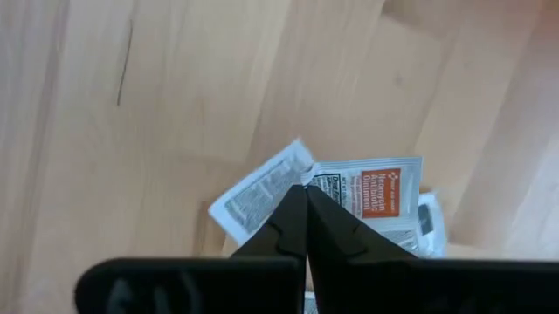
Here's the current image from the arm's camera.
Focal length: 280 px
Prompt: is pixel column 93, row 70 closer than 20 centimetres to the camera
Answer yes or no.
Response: Yes.

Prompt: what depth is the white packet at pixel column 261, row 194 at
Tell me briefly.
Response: 15.3 centimetres.

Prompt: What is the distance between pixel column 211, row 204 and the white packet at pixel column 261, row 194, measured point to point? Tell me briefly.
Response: ~2.7 centimetres

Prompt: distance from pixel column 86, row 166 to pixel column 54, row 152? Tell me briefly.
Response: That's roughly 1.5 centimetres.

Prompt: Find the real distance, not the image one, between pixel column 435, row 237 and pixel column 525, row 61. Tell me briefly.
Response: About 11.9 centimetres apart.

